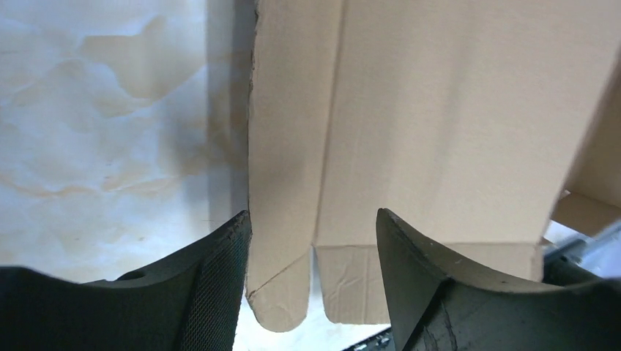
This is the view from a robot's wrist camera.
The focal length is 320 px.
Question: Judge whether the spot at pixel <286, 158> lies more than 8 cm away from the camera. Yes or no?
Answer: yes

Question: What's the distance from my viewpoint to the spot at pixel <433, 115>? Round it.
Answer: Depth: 20 cm.

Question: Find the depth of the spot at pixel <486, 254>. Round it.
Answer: It's roughly 24 cm from the lens.

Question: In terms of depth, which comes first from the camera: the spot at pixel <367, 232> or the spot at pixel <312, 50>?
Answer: I'd say the spot at pixel <312, 50>.

